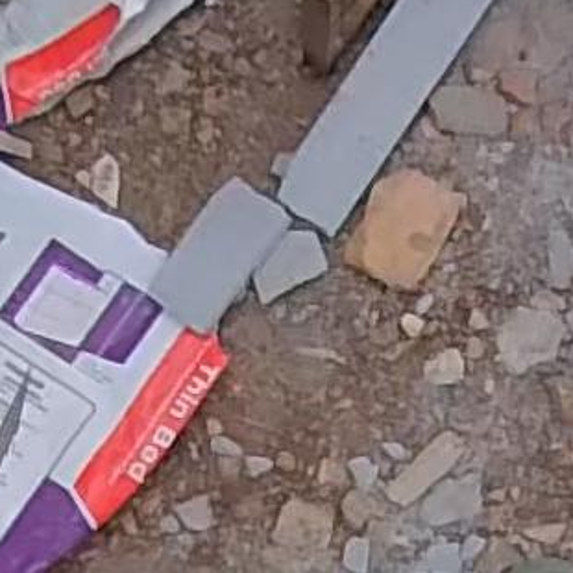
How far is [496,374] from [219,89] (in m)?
0.393

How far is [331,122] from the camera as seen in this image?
1.062 m

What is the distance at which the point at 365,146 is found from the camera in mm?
1051

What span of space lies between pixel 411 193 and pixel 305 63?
0.538 ft

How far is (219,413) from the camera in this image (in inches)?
42.92

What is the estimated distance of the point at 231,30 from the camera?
3.533 feet

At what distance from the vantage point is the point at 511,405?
1.103 metres

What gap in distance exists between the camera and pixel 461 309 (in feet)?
3.591

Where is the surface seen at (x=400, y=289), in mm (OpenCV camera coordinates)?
(114, 3, 1078)

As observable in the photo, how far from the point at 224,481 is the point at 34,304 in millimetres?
252

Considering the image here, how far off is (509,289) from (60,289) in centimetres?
44.1

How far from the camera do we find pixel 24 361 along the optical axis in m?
1.053

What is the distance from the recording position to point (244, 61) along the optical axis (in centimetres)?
108.0

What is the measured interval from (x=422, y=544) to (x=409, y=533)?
0.059 feet

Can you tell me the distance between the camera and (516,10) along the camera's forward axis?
1.075m

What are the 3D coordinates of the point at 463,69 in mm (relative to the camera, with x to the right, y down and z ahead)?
(174, -211, 1072)

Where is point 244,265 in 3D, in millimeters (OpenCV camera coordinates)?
(-38, -19, 1060)
